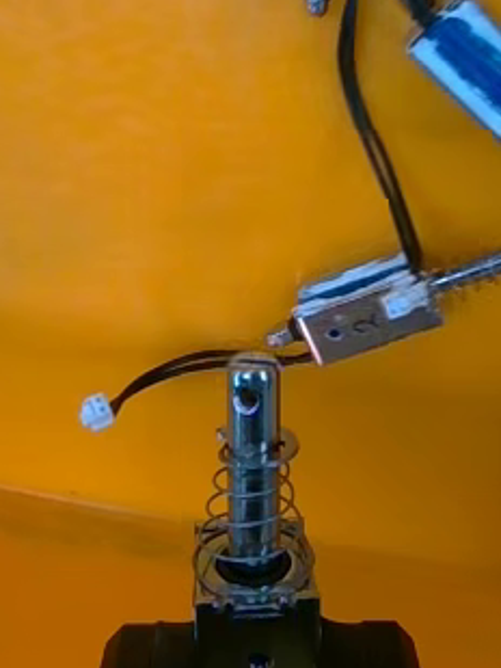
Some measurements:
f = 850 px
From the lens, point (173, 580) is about 21.5 centimeters away.
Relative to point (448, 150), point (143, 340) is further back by 2.9 centimeters.
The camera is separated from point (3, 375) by 21.4 centimeters.
